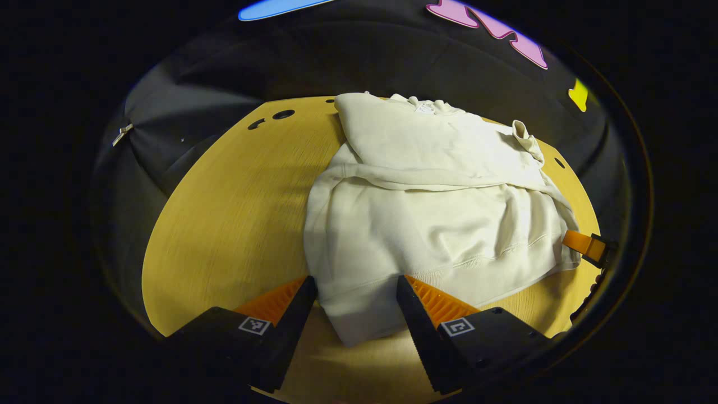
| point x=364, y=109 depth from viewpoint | 25.3 centimeters |
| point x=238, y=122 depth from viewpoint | 34.4 centimeters |
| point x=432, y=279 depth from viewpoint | 13.9 centimeters |
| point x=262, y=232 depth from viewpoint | 17.2 centimeters |
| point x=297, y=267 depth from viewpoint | 15.2 centimeters |
